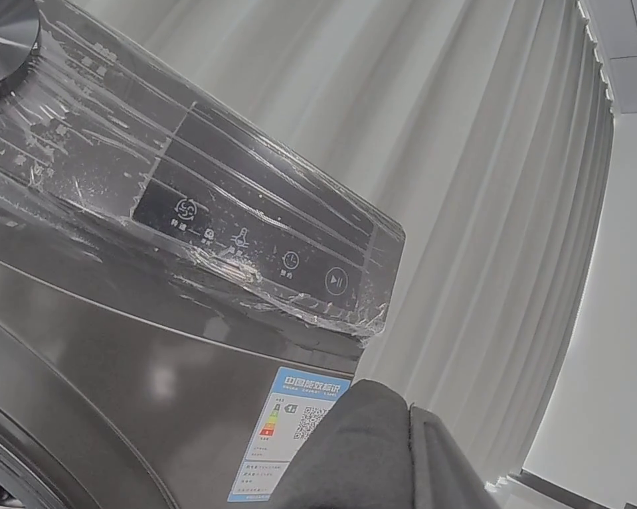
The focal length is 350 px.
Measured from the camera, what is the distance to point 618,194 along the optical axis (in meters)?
1.84

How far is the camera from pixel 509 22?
96.2cm

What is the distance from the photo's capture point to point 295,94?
0.64 m

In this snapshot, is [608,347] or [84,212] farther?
[608,347]

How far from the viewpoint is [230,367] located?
207 millimetres

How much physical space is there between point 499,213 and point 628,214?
5.426 feet

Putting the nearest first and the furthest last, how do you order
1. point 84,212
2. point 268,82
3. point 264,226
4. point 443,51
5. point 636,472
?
point 84,212 < point 264,226 < point 268,82 < point 443,51 < point 636,472

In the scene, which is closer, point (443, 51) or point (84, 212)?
point (84, 212)

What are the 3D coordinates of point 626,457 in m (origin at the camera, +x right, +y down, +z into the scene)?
(1.744, 1.289, 1.365)

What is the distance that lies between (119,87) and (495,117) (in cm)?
113.2

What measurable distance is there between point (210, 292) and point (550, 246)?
5.527 ft

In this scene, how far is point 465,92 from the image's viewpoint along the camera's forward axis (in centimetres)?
89.3

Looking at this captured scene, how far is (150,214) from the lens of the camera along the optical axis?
167 millimetres

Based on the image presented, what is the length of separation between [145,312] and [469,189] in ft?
3.23

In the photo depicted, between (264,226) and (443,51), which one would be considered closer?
(264,226)

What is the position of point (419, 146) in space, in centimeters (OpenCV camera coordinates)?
(26.3, -28.9, 86.6)

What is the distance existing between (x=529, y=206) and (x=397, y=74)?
79.8cm

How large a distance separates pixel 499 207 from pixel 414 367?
23.61 inches

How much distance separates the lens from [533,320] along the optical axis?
1393 mm

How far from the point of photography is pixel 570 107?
1.37 meters

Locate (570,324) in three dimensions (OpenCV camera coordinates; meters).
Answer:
(1.563, 0.479, 1.785)

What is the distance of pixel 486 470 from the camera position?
148.1cm

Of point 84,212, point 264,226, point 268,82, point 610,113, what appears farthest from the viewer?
point 610,113
